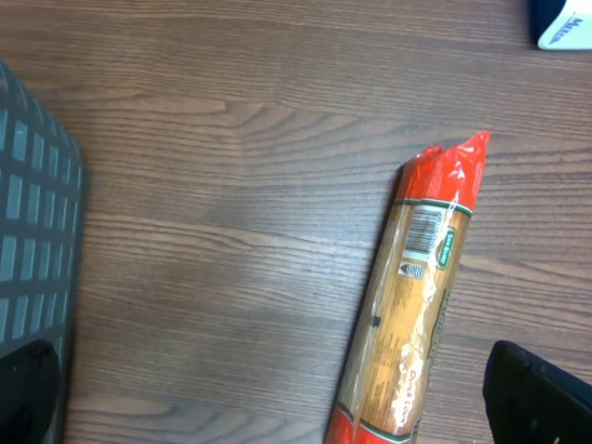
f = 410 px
To line the gripper up with the white barcode scanner, it needs to move 0.276 m to the right.
To be level with the white barcode scanner, the gripper must still advance 0.325 m.
In the end effector frame, the vertical misalignment between the approach axis and the white barcode scanner is 0.074 m up.
